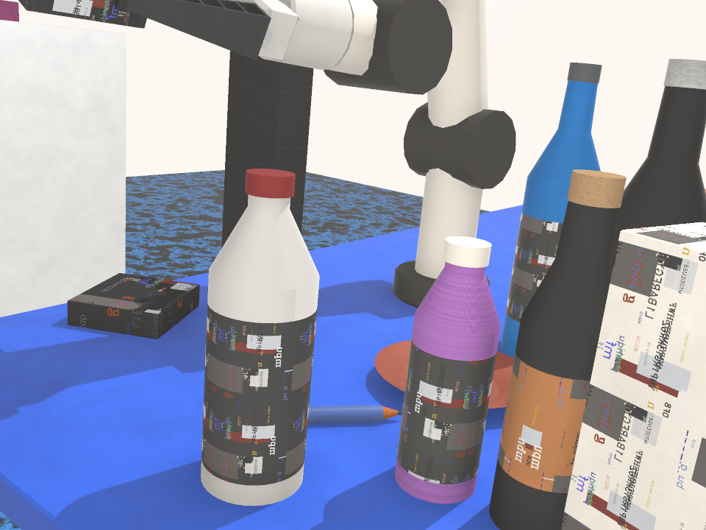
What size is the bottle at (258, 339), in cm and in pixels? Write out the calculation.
True size ≈ 21.5 cm
Edge pixels: (246, 505), (272, 169)
Size in pixels = √((272 − 246)² + (505 − 169)²) = 337 px
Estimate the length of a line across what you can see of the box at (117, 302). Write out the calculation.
True size ≈ 11.7 cm
Edge pixels: (74, 296), (189, 313)
Size in pixels = √((189 − 74)² + (313 − 296)²) = 116 px
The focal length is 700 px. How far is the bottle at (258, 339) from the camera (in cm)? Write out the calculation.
Depth = focal length × true size / size in pixels = 700 × 21.5 / 337 = 44.7 cm
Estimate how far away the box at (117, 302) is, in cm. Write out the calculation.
Depth = focal length × true size / size in pixels = 700 × 11.7 / 116 = 70.6 cm
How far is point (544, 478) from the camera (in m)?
0.427
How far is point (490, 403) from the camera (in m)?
0.610
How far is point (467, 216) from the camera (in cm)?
85.3
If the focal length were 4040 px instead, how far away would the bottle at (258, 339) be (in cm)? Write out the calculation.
Depth = focal length × true size / size in pixels = 4040 × 21.5 / 337 = 257.7 cm
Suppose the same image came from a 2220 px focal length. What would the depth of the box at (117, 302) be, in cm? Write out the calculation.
Depth = focal length × true size / size in pixels = 2220 × 11.7 / 116 = 223.9 cm
